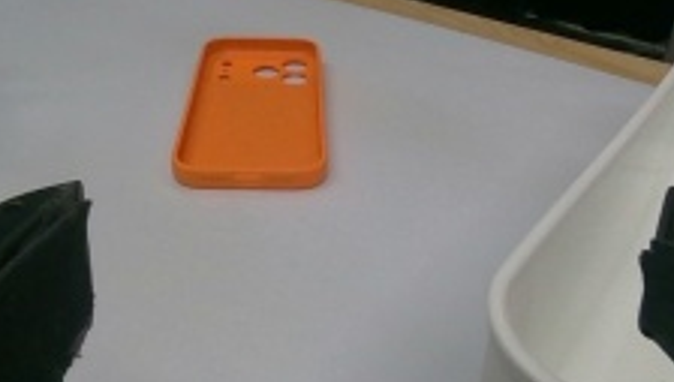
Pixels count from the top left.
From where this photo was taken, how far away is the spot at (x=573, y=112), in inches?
15.2
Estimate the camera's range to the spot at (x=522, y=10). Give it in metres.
1.936
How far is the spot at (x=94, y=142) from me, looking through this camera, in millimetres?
336
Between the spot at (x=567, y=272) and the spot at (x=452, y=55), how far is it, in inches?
11.9
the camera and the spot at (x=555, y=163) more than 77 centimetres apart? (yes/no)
no
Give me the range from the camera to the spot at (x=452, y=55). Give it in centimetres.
45.1
